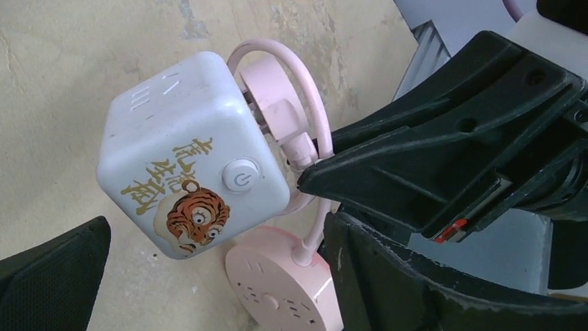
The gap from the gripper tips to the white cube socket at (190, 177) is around 0.034 metres.
